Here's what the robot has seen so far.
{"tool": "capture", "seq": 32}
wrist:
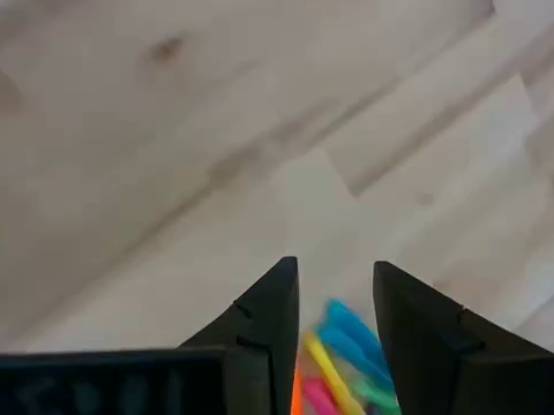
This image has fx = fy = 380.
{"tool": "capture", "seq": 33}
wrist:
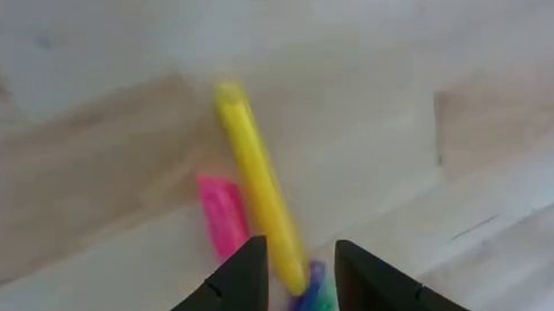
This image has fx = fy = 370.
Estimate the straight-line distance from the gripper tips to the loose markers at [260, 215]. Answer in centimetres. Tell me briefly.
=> The fingertips are 3.7 cm from the loose markers at [260, 215].
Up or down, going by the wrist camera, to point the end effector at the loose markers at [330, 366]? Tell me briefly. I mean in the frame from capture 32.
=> Down, in the camera frame.
